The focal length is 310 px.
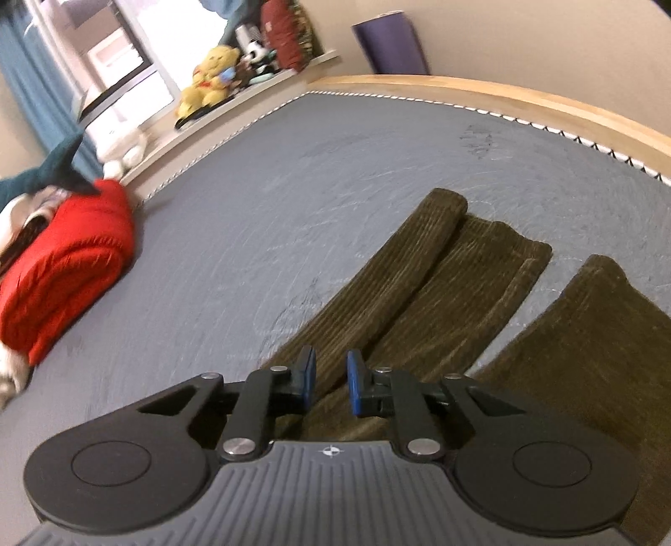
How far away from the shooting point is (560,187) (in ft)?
1.008

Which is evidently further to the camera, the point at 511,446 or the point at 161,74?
the point at 161,74

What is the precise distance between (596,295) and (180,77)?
6.876 ft

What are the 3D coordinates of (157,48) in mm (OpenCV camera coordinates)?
(-1074, -1432, 1235)

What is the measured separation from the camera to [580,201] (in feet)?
0.922

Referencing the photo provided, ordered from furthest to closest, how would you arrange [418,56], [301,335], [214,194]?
1. [418,56]
2. [214,194]
3. [301,335]

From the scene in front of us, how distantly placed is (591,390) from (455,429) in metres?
0.187

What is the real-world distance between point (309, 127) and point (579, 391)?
0.822m

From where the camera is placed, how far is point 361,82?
0.775 m

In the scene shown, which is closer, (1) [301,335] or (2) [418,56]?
(1) [301,335]

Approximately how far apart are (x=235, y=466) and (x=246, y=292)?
370mm

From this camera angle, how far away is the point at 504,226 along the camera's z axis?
27.9 cm

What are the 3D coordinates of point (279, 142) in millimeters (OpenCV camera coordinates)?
(-153, -388, 773)

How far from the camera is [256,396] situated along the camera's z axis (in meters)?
0.079

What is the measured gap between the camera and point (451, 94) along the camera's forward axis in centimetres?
53.4

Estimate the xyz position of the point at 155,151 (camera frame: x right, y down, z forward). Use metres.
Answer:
(-0.689, -0.514, 0.970)

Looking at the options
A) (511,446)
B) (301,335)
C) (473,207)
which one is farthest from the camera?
(473,207)

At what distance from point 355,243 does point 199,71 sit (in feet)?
4.063

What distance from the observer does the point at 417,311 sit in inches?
10.78

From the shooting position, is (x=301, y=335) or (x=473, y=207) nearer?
(x=301, y=335)

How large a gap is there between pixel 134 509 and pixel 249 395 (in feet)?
0.154

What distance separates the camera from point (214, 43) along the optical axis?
4.358 feet

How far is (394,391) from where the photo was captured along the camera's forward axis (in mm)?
84
